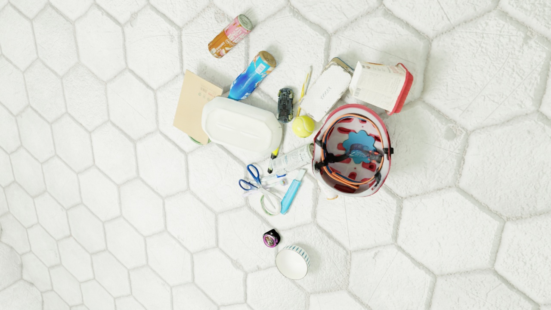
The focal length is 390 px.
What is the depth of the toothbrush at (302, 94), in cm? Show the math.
Opposite edges: (311, 65), (295, 118)
Physical span across the line of sight: about 15.9 cm
Apparent span = sqrt((311 - 295)^2 + (118 - 65)^2) = 55 px
Depth = focal length * physical span / apparent span = 390 * 15.9 / 55 = 112.7 cm
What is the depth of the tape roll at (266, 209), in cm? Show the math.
Opposite edges: (261, 195), (275, 215)
Physical span across the line of sight: about 8.0 cm
Apparent span = sqrt((275 - 261)^2 + (215 - 195)^2) = 24 px
Depth = focal length * physical span / apparent span = 390 * 8.0 / 24 = 130.0 cm
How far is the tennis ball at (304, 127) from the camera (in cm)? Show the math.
Opposite edges: (291, 126), (314, 126)
Physical span across the line of sight: about 6.7 cm
Apparent span = 314 - 291 = 23 px
Depth = focal length * physical span / apparent span = 390 * 6.7 / 23 = 113.6 cm
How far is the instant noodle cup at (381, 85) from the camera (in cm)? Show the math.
Opposite edges: (353, 72), (407, 94)
Physical span across the line of sight: about 14.5 cm
Apparent span = sqrt((407 - 353)^2 + (94 - 72)^2) = 58 px
Depth = focal length * physical span / apparent span = 390 * 14.5 / 58 = 97.5 cm
